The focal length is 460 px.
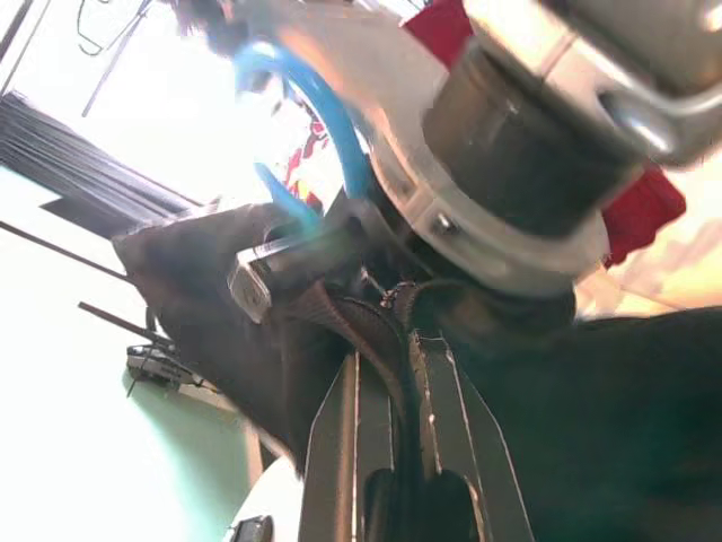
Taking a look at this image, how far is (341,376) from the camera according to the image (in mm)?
80

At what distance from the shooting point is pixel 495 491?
0.06 metres

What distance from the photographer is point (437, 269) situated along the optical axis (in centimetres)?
11.1

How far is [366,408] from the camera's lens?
0.07 meters

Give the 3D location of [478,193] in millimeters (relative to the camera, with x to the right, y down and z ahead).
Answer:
(25, -17, 101)

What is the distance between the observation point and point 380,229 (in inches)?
4.37

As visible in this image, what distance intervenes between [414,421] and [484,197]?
0.171 ft

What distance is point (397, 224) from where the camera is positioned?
11.0 centimetres

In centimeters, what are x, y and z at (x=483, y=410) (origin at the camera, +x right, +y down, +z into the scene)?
(1.9, 2.2, 7.4)

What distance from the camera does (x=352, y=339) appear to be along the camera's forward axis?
0.08 metres

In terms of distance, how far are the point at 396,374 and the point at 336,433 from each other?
0.050 ft

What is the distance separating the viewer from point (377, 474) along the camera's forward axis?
0.06 metres

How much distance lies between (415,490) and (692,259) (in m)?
1.08

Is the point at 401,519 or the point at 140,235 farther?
the point at 140,235

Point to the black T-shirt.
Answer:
(588, 429)

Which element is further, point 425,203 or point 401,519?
point 425,203

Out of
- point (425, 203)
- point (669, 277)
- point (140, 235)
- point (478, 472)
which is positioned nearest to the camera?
point (478, 472)

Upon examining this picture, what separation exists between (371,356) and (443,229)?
0.04 m
